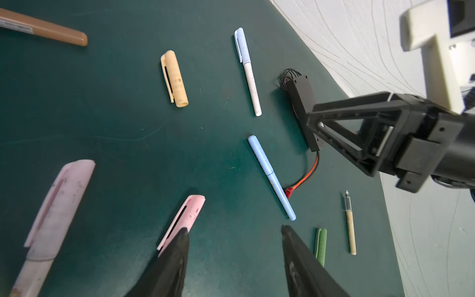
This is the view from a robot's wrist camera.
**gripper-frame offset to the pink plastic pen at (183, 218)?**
Left: 4.5 centimeters, down: 3.8 centimeters, forward: 4.6 centimeters

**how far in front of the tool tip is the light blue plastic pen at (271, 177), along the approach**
13.2 centimeters

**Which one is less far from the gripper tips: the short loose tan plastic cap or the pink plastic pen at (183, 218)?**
The pink plastic pen

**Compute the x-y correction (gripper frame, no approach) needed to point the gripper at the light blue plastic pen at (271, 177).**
Right: 5.6 centimeters, down: 6.2 centimeters

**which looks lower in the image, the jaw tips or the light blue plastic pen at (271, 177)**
The jaw tips

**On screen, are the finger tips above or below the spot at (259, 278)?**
Above

